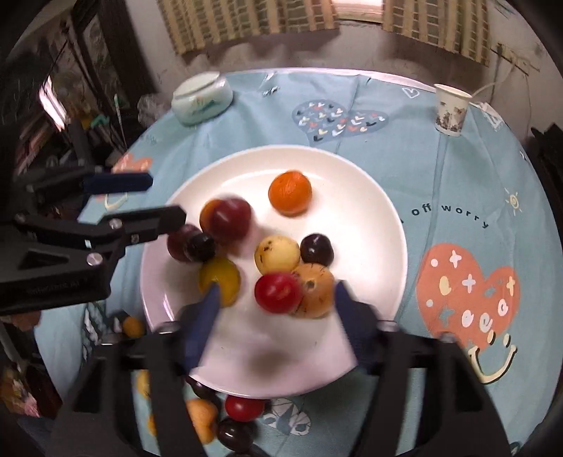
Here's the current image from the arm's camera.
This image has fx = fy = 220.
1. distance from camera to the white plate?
16 centimeters.
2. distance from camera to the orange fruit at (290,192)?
20 centimeters.
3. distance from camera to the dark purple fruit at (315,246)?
17 centimeters.
